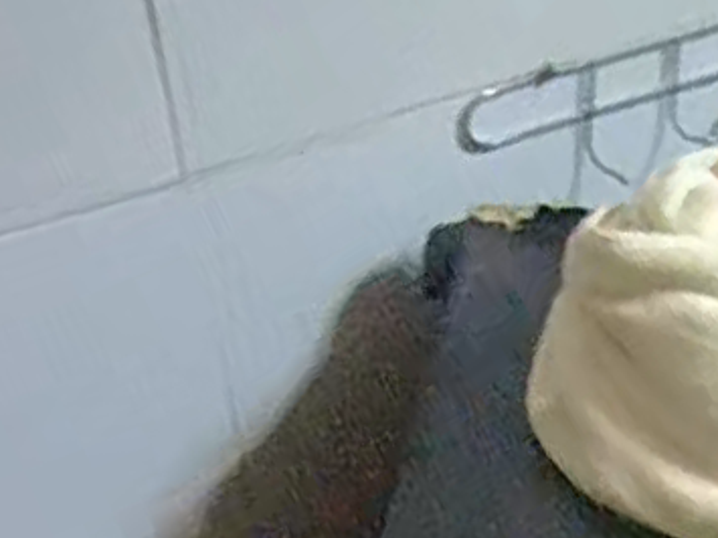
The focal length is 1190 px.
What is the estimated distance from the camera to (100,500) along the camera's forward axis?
0.74 metres

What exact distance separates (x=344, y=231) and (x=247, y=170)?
0.300 feet

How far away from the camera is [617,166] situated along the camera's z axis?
674 mm

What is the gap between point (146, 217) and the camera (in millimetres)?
561

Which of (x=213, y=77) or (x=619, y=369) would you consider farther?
(x=213, y=77)

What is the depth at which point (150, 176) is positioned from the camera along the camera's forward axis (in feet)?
1.75

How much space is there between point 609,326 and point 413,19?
185mm

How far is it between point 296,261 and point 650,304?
0.28 m

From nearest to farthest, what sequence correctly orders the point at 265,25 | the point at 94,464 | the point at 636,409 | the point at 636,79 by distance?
the point at 636,409 < the point at 265,25 < the point at 636,79 < the point at 94,464

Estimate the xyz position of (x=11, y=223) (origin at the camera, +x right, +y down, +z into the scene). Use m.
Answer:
(-0.140, -0.018, 0.514)

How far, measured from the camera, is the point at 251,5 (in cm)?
44.7

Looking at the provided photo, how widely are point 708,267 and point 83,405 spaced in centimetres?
39.1

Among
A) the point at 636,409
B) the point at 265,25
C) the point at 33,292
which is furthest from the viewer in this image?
the point at 33,292

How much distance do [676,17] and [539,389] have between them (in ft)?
0.93

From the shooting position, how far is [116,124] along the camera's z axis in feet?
1.58

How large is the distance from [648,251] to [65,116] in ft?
0.71

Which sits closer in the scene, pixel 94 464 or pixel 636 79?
pixel 636 79

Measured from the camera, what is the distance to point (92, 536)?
30.02 inches

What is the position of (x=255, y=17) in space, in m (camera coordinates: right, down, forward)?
(-0.037, -0.093, 0.458)

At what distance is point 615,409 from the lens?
41.9 centimetres

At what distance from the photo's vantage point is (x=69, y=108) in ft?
1.47

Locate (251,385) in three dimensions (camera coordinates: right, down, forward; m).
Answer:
(-0.063, 0.069, 0.720)

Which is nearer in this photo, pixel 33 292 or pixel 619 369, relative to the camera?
pixel 619 369
